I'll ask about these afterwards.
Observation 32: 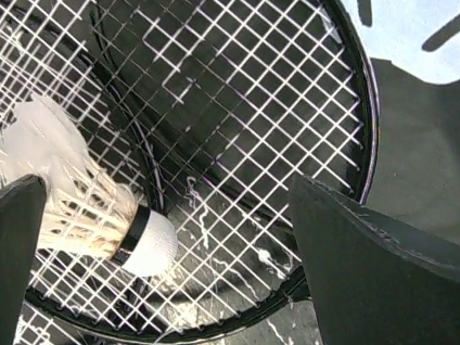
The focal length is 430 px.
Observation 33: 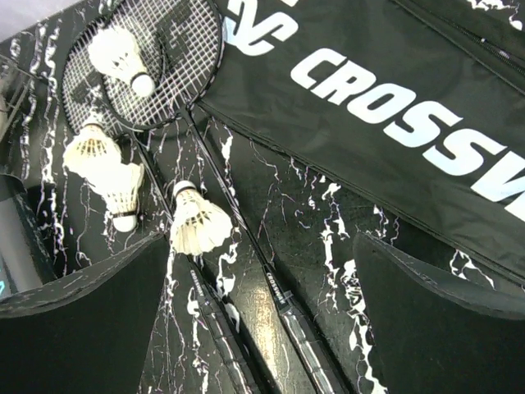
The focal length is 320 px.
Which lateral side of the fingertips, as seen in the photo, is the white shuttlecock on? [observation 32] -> Left
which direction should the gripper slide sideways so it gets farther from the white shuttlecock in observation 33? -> Right
